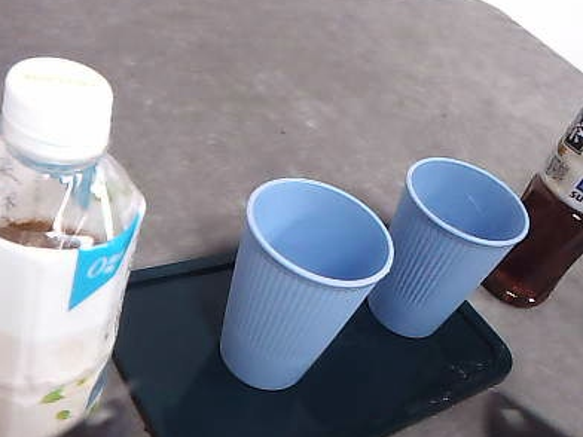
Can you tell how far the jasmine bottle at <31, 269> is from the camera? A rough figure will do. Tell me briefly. Estimated at 0.21 metres.
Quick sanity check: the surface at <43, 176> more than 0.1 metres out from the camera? Yes
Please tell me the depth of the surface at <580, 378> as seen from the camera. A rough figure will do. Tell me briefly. Approximately 0.50 metres.
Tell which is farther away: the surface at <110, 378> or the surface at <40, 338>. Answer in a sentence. It would be the surface at <110, 378>.
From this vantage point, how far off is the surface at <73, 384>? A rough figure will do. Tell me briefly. Roughly 0.26 metres.
